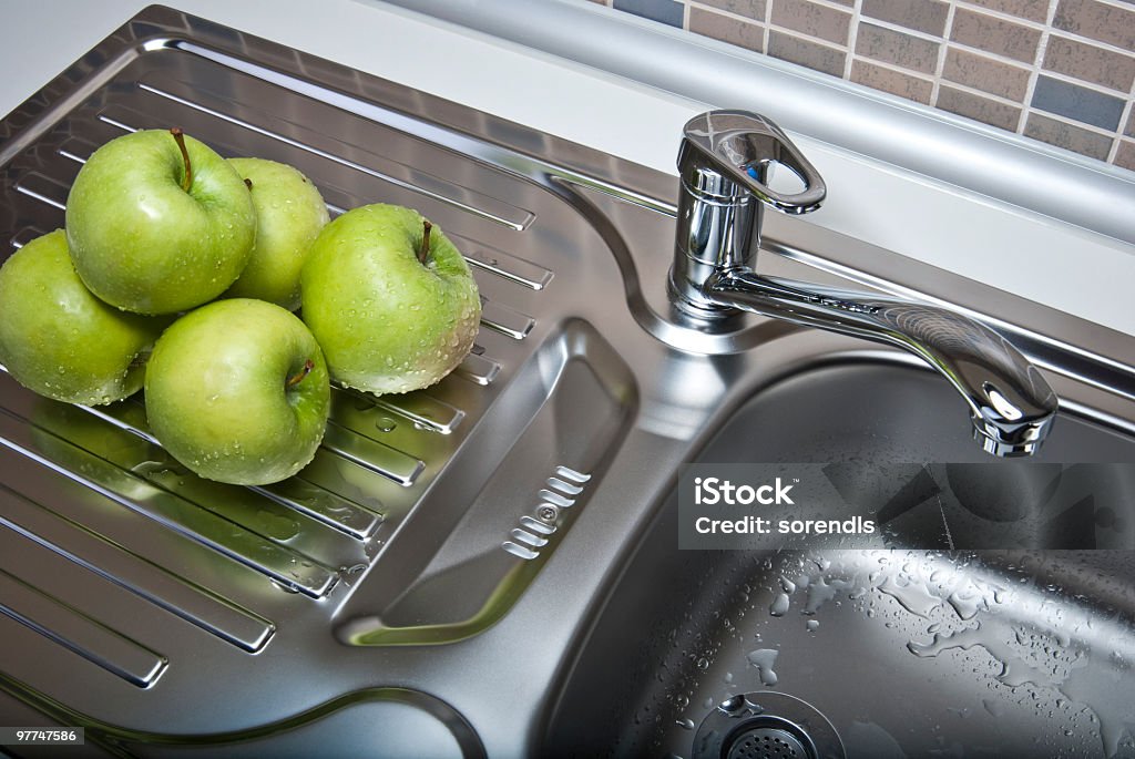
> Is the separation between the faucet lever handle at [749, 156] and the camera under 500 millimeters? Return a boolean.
False
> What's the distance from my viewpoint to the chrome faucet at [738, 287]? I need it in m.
Roughly 0.886 meters
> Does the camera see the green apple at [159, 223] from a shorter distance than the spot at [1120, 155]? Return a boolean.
True
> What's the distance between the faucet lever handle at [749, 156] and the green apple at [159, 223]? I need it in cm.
Roughly 26.7 centimeters
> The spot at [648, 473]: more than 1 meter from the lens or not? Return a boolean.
False
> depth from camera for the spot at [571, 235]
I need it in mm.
Roughly 965 millimeters
